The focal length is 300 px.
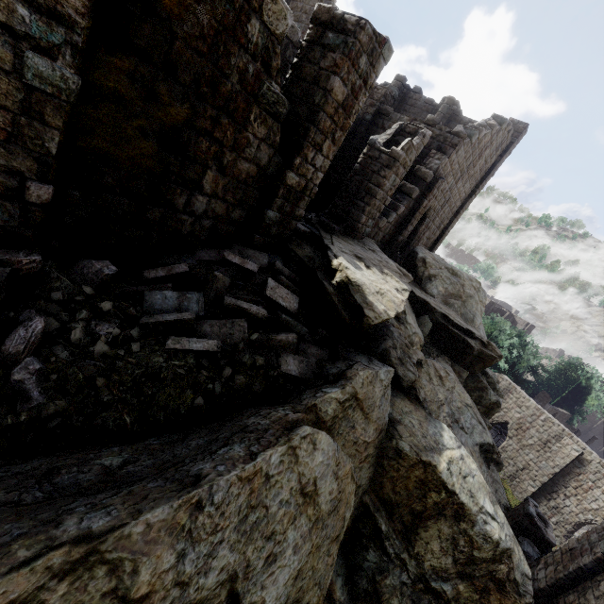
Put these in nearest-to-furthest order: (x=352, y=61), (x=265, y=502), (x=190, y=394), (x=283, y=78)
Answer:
1. (x=265, y=502)
2. (x=190, y=394)
3. (x=352, y=61)
4. (x=283, y=78)

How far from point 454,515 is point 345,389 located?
3654 millimetres

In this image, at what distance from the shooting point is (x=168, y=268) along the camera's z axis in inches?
214

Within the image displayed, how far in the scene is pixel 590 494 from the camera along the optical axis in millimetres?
21141

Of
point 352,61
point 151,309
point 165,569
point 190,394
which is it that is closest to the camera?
point 165,569

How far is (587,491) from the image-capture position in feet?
69.9

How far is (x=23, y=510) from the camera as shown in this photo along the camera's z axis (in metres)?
2.31

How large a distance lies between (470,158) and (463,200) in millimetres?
5686

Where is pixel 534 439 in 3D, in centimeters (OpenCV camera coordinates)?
(1910, 1127, 2480)

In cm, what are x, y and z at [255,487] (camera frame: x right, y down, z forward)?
(-49, 193, 314)

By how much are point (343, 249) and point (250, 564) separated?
7661mm

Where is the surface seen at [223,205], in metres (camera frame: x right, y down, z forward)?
(-1.67, -2.05, 6.40)

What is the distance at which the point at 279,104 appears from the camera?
5816 millimetres

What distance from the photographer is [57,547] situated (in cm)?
204

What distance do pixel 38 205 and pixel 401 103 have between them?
90.9 ft

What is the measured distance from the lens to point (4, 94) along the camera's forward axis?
10.1ft

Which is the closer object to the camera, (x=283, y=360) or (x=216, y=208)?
(x=283, y=360)

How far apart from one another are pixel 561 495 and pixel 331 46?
3145 cm

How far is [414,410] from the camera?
7746mm

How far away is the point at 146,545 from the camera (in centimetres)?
234

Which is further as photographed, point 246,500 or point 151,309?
point 151,309

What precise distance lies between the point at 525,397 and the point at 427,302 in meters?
20.3
